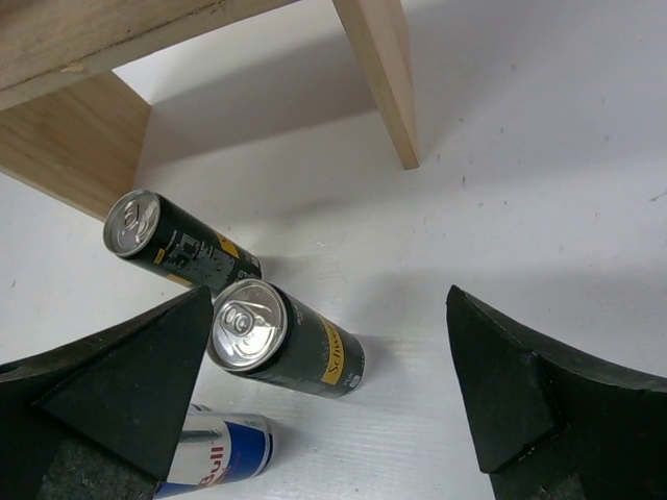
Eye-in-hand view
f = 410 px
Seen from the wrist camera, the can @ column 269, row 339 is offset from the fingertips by 35 millimetres left.
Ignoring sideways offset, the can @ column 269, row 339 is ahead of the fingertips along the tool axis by 23 millimetres.
